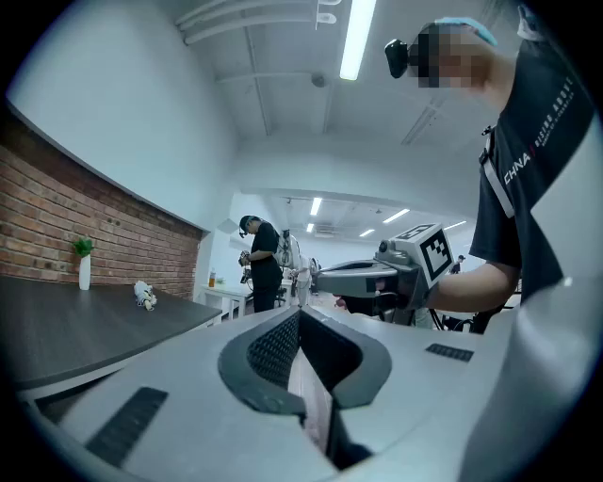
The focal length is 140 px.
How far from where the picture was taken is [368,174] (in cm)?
198.0

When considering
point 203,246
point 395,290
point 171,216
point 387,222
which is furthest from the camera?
point 387,222

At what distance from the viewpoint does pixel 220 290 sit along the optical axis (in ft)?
4.647

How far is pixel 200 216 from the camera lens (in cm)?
145.6

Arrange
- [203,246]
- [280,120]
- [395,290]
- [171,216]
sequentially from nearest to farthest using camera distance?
[395,290] < [171,216] < [203,246] < [280,120]

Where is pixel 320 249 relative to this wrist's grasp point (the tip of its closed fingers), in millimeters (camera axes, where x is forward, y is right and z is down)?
(5061, 737, 382)

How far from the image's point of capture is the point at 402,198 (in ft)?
6.275

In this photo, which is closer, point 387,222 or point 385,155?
point 385,155

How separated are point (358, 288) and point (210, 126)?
2.158m

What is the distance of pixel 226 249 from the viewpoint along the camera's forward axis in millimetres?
2022

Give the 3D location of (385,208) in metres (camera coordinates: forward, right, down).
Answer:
(3.945, 2.629, -0.889)

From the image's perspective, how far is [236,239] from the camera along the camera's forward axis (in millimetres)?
2432

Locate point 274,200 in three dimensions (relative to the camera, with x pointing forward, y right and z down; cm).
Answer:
(419.1, -79.0, -110.6)

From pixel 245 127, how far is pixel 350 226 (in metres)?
4.536

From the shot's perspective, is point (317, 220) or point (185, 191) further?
point (317, 220)

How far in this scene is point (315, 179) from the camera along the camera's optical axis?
1.951m

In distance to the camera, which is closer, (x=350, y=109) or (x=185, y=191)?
(x=185, y=191)

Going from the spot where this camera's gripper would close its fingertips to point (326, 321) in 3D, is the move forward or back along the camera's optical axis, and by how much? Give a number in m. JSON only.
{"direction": "back", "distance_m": 0.031}

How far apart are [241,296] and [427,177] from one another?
352.5 cm

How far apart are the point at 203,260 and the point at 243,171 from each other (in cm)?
141.3

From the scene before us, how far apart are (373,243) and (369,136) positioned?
4040mm

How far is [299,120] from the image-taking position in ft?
6.415

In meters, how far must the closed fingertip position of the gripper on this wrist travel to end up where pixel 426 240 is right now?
0.171

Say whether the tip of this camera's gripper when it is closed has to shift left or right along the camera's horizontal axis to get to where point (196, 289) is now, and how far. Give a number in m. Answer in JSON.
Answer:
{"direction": "left", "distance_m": 1.346}

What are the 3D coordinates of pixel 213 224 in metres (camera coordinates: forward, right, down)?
(1.711, -1.161, -0.170)

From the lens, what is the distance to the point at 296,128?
211.0cm

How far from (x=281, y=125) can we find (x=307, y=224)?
11.706 ft
